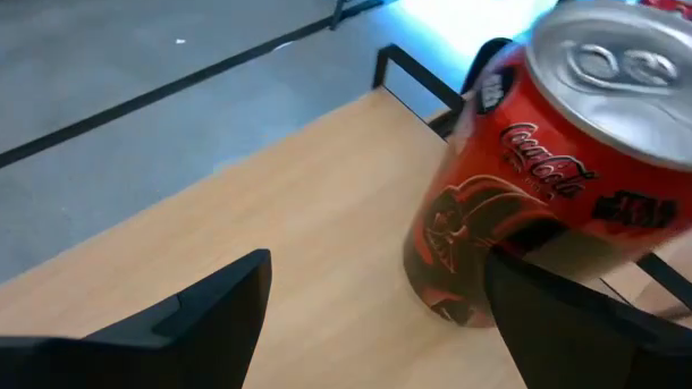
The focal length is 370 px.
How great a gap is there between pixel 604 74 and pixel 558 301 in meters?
0.055

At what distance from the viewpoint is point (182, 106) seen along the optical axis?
1.598 metres

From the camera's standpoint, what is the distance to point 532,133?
0.299ft

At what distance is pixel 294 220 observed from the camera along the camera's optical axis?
0.196m

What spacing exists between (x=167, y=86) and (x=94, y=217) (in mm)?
684

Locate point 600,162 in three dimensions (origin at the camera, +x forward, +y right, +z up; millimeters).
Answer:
(83, 58, 7)

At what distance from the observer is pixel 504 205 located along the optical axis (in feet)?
0.344

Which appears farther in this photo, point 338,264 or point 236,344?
point 338,264

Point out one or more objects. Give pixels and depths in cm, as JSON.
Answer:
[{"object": "shelf", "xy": [317, 219], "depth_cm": 19.7}, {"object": "can", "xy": [545, 162], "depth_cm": 9.0}]

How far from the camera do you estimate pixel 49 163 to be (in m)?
1.405

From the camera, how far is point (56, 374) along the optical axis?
3.7 centimetres

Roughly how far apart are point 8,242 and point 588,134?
1670mm

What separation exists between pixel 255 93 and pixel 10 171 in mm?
990

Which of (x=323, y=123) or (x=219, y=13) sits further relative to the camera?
(x=219, y=13)

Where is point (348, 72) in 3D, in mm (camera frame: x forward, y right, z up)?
(1790, 13, 594)

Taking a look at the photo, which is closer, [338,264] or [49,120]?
[338,264]

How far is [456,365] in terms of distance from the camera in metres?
0.163

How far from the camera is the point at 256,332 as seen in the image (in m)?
0.093
